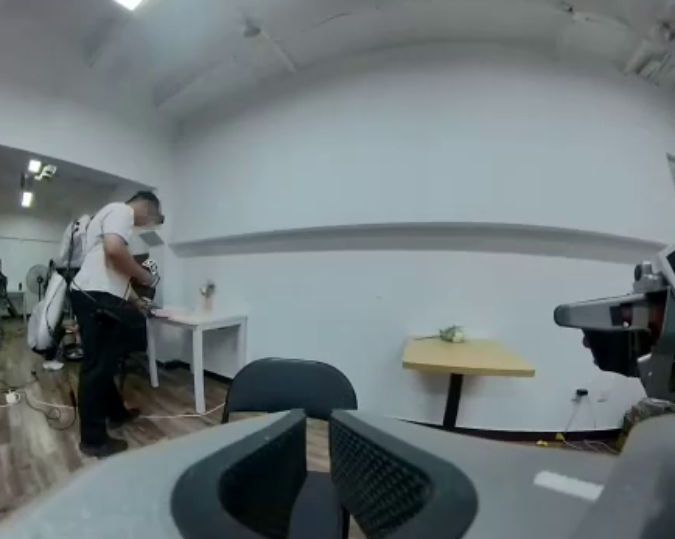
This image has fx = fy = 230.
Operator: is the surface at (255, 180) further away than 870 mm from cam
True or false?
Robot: true
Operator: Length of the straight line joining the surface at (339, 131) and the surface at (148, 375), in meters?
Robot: Somewhere around 3.178 m.
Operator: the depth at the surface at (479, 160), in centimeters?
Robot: Roughly 149.3 cm from the viewpoint.
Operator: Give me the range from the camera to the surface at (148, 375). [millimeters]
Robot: That's 2009 mm.
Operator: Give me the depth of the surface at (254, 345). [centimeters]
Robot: Close to 204.7 cm.
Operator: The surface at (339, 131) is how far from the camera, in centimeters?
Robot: Somewhere near 183.8 cm.
